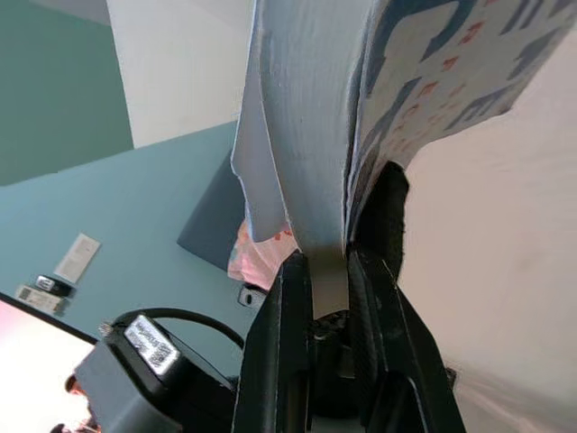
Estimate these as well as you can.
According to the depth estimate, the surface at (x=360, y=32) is 75 mm from the camera.
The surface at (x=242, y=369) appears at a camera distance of 68 mm.
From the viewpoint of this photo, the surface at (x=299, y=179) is 93 mm away.
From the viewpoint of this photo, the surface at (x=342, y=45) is 77 mm away.
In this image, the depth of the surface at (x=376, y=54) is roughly 79 mm.
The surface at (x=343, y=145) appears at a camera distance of 87 mm.
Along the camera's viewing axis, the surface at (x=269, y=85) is 83 mm out.
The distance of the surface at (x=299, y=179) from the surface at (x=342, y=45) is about 33 mm.
